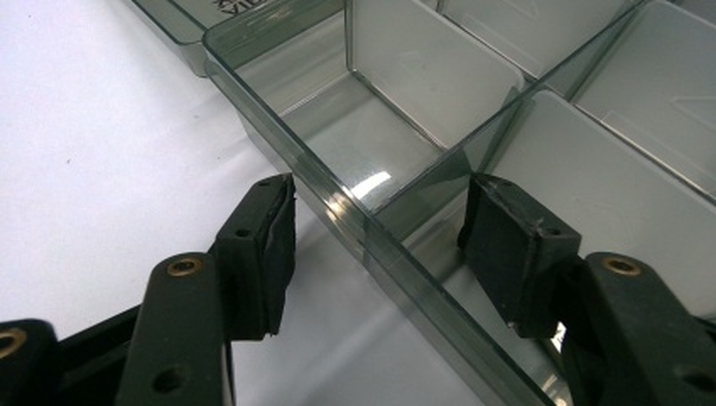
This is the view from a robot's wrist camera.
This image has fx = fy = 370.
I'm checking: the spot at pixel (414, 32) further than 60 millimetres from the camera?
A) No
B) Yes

B)

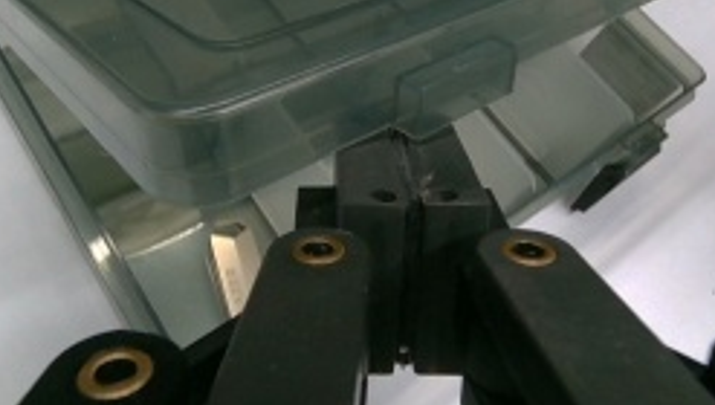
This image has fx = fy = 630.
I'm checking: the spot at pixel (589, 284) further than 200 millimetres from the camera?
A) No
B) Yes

A)

